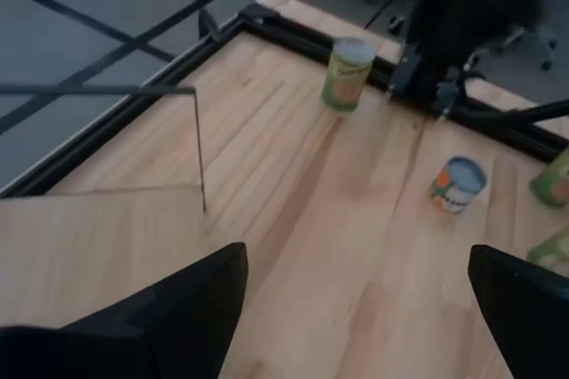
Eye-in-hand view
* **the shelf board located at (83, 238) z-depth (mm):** 347
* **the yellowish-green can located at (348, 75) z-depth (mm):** 560
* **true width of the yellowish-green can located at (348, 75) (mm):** 64
